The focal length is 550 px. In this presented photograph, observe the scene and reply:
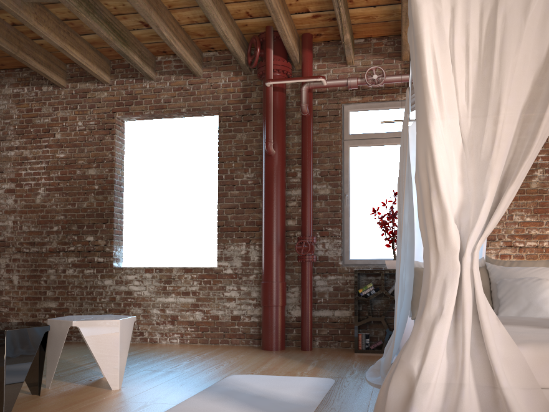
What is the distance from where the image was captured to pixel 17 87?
711 cm

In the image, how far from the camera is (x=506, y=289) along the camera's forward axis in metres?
3.92

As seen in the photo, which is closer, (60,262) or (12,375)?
(12,375)

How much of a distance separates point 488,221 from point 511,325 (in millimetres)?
1143

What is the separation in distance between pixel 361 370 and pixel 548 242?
247 cm

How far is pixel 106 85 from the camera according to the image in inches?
268

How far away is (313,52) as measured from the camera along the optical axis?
20.6ft

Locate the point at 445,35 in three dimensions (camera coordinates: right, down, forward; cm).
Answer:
(74, -74, 243)

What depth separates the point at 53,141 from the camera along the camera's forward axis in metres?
6.89

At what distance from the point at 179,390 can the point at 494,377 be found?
2.24m

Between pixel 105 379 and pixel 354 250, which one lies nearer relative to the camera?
pixel 105 379

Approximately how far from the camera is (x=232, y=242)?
621 cm

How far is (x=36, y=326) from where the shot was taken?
132 inches

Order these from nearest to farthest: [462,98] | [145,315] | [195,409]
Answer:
1. [462,98]
2. [195,409]
3. [145,315]

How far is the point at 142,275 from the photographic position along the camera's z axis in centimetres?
642

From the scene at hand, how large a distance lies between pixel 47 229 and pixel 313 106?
139 inches

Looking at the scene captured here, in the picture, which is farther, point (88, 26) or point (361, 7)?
point (88, 26)

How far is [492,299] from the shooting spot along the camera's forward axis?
4.06 meters

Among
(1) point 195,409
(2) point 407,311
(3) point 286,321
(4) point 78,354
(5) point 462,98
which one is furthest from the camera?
(3) point 286,321

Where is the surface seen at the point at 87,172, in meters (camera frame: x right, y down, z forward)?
(-2.25, -0.40, 6.74)

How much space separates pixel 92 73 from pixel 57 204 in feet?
5.31

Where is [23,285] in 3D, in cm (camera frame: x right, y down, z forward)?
(-307, 98, 676)

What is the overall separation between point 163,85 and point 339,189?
8.03 feet
